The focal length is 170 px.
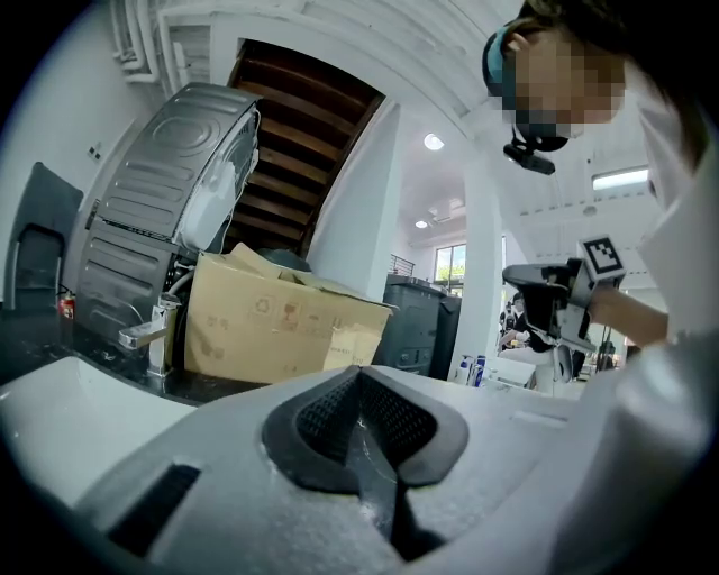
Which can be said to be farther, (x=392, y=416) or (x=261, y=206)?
(x=261, y=206)

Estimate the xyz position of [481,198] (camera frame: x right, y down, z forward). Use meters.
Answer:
(1.041, -0.722, 1.183)

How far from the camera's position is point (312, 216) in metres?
1.919

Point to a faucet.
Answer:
(140, 336)

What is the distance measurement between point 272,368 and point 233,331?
132 millimetres

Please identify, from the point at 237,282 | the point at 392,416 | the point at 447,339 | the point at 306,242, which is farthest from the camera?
the point at 306,242

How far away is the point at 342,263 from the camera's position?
110.8 cm

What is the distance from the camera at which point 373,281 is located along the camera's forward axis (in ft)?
2.526

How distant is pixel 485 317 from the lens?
0.995 m

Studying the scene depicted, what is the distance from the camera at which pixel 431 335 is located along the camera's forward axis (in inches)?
43.91

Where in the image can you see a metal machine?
[170,215]

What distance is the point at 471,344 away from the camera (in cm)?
103.2

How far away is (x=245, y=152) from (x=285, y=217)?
1166 mm

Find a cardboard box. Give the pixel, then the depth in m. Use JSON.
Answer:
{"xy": [282, 327], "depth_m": 0.371}

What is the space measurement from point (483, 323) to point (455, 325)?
1.103 ft

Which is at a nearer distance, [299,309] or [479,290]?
[299,309]

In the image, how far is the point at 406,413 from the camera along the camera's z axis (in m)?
0.068

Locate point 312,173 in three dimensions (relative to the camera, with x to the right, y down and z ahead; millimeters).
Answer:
(-481, -1124, 1543)

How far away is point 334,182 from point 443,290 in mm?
1489

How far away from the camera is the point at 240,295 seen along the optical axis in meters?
0.332
